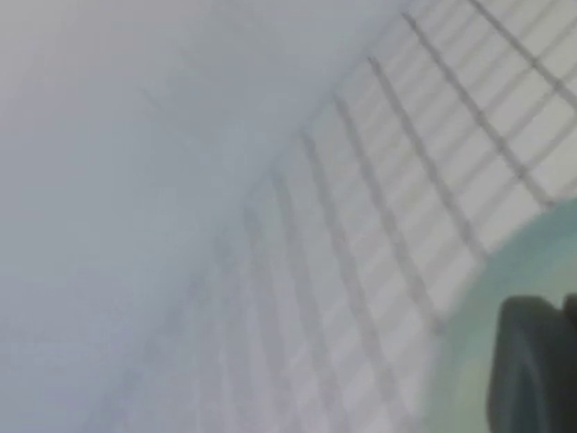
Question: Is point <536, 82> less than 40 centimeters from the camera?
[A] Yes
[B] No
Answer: [B] No

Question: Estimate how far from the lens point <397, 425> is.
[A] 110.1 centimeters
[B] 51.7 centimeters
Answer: [B] 51.7 centimeters

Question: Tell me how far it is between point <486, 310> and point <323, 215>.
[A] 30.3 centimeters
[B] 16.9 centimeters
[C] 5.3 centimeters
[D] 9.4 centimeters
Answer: [A] 30.3 centimeters

